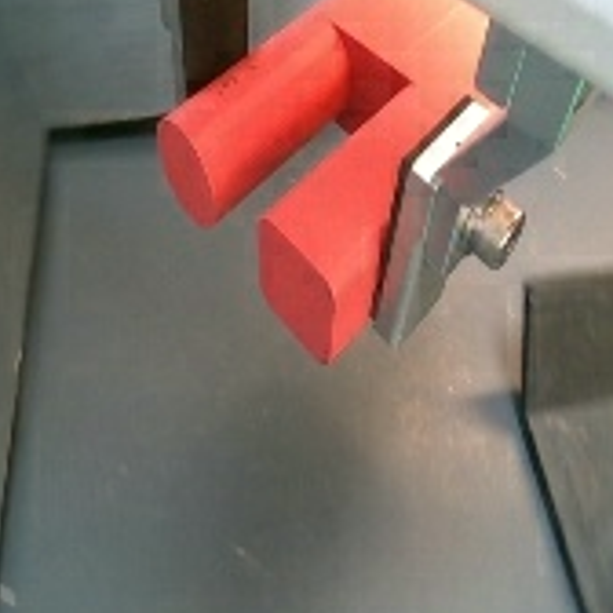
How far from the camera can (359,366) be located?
24.8cm

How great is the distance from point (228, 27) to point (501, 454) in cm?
16.1

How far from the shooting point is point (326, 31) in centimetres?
17.0

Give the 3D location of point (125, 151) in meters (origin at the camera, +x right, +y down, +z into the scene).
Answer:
(-0.096, -0.062, 0.296)

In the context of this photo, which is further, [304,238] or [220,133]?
[220,133]

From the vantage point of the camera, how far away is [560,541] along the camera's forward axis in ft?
0.72

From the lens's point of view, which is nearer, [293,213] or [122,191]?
[293,213]

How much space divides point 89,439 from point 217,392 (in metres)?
0.05

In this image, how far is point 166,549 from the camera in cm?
20.8

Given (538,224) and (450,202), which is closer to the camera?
(450,202)

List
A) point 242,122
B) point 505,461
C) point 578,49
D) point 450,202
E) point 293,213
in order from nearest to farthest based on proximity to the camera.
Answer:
point 578,49, point 450,202, point 293,213, point 242,122, point 505,461

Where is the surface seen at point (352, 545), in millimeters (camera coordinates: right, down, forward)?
(17, 67, 214)

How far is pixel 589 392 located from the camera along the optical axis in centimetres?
23.7

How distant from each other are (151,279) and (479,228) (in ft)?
0.59

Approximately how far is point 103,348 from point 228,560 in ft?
0.29

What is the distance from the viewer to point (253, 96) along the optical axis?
15.7cm

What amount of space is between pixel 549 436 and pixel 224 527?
0.13 m

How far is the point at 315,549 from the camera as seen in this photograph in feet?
0.70

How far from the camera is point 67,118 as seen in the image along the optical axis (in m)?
0.29

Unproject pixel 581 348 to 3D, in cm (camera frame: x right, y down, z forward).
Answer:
(10.8, 1.2, 23.3)

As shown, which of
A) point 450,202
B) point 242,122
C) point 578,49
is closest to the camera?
point 578,49

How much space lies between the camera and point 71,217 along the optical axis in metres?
0.28

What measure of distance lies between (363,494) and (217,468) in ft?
0.19
